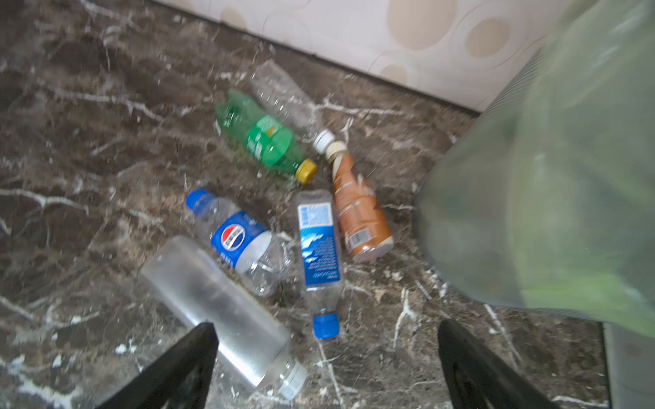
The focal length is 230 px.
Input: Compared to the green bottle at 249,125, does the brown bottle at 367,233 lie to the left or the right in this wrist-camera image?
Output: Right
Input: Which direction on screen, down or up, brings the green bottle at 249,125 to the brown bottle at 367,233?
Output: Down
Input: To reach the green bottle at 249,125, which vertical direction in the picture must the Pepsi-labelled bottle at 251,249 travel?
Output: Up
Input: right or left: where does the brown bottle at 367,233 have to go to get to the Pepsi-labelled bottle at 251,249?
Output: Left
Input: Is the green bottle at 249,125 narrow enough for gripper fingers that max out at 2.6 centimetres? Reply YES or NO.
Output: NO
